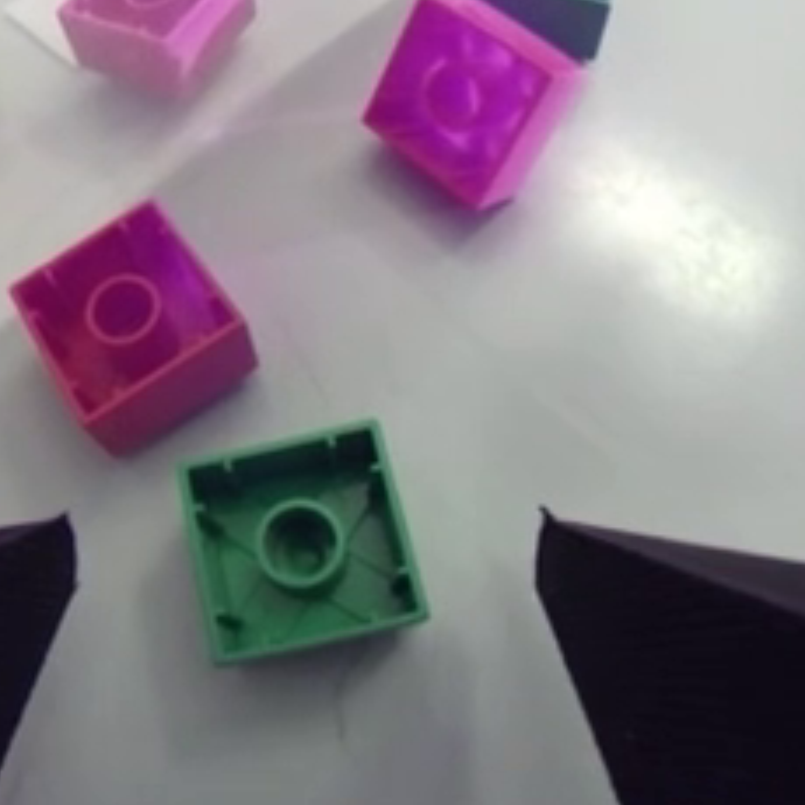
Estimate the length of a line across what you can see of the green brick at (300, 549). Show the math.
Actual size ≈ 3.2 cm
Edge pixels: (277, 445), (322, 647)
Size in the image = √((322 − 277)² + (647 − 445)²) = 207 px
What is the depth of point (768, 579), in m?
0.065
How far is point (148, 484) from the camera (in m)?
0.141
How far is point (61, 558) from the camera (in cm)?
10.8
